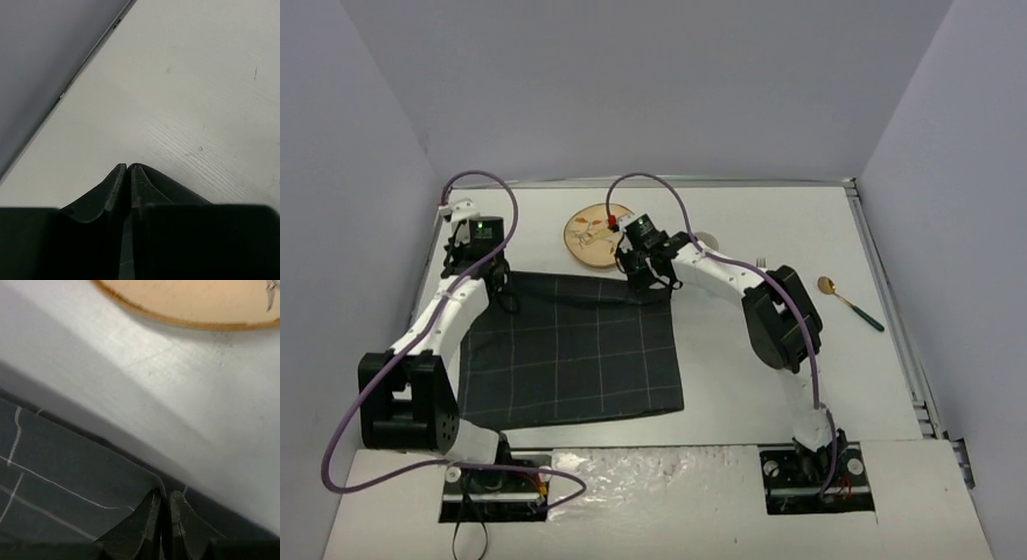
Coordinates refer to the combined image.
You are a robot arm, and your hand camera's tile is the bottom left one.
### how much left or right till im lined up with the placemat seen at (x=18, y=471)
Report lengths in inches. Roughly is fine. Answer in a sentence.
I need to move sideways to line up with the placemat seen at (x=18, y=471), and the move is 4 inches left.

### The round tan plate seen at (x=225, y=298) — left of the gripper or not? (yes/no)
No

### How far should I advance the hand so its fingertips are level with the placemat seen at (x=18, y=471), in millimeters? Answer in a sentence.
Projected onto the approach axis, the distance from the fingertips to the placemat seen at (x=18, y=471) comes to 32 millimeters.

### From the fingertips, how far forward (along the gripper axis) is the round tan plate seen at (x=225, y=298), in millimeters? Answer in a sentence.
Counting only the direction the gripper points, the round tan plate seen at (x=225, y=298) is ahead of the jaw tips by 75 millimeters.

